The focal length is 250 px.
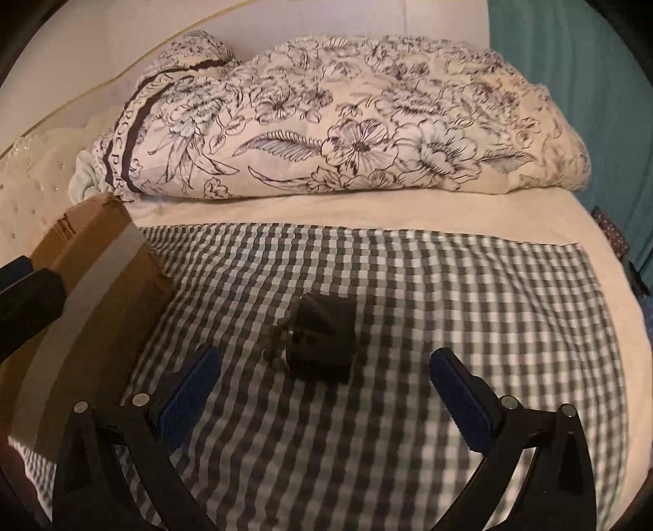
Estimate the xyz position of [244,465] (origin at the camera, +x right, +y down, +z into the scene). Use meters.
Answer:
(-0.062, 0.145, 0.143)

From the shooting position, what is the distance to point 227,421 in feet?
0.561

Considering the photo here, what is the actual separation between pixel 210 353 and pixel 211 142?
1.189 feet

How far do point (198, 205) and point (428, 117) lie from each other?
0.419 meters

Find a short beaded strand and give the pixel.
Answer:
[276,347]

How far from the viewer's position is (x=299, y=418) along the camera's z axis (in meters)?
0.173

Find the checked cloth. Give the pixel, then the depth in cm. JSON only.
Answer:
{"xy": [469, 294], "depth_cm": 21.0}

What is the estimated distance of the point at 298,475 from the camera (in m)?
0.139

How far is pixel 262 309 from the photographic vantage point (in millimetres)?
245

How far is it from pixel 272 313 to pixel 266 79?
39.0 centimetres

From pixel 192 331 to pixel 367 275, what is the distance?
0.635ft

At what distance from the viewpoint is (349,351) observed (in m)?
0.176

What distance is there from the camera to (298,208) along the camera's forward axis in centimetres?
35.6

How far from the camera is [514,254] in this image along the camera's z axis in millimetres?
228

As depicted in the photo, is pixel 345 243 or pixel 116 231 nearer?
pixel 116 231

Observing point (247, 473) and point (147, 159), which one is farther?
point (147, 159)

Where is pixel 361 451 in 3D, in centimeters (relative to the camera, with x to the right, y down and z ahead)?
(2.5, 12.9, 14.9)

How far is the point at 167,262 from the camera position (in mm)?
319
